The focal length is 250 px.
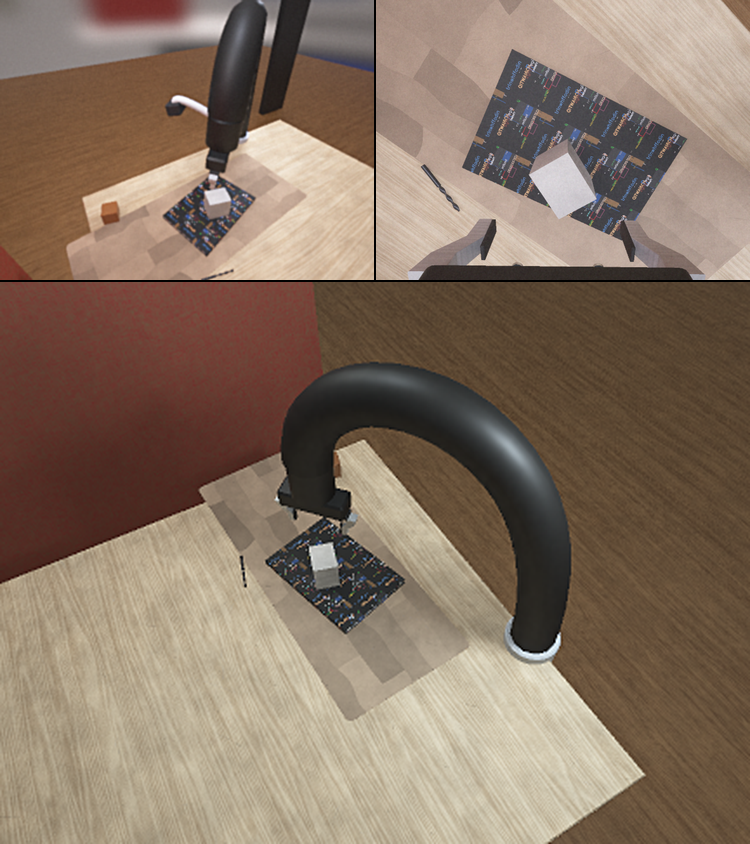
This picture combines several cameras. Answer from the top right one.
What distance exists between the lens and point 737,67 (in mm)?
268

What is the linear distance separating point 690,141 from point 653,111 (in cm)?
5.9

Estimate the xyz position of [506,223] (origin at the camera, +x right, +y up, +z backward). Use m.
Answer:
(-0.073, -0.108, -0.316)

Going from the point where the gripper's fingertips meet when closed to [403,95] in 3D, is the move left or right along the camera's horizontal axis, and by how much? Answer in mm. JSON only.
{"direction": "left", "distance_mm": 179}

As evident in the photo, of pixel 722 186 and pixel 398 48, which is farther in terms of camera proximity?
pixel 722 186

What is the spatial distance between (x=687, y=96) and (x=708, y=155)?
0.248ft

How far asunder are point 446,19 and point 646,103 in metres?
0.235

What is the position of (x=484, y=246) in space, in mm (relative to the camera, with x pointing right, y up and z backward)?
(-42, -57, -132)

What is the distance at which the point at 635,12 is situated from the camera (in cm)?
25.6

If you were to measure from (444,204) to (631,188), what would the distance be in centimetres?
23.4

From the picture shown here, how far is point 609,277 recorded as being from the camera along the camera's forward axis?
9.3cm

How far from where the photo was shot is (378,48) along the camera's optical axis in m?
0.268

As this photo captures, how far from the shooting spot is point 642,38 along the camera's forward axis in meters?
0.262

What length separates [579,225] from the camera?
0.315 meters

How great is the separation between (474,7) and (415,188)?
0.739 feet

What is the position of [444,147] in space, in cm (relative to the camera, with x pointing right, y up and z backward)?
(-14.2, -0.9, -29.3)

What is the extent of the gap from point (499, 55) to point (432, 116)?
0.350 ft

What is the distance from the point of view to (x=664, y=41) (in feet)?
0.861

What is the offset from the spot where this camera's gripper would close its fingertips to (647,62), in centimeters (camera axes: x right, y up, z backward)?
(9.6, 13.9, -11.1)

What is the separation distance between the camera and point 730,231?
31.4 centimetres

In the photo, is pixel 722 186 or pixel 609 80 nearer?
pixel 609 80

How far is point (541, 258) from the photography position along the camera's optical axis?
32.8cm

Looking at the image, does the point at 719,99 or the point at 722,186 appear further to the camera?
the point at 722,186

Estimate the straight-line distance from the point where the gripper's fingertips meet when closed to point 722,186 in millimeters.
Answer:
243
